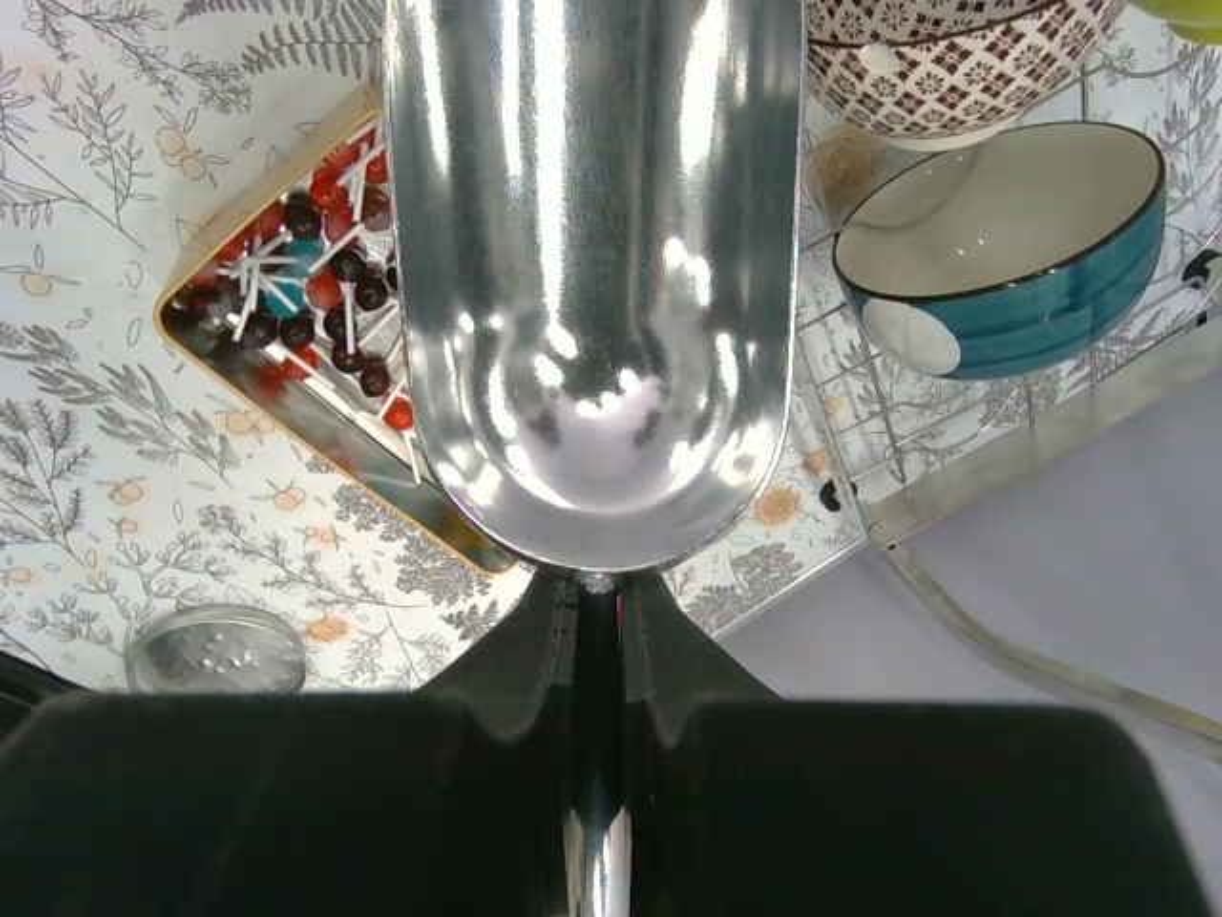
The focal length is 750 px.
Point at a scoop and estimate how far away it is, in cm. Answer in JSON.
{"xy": [596, 151], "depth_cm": 10.7}
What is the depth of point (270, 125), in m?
0.274
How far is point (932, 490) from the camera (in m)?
0.442
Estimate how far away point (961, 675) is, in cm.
47.0
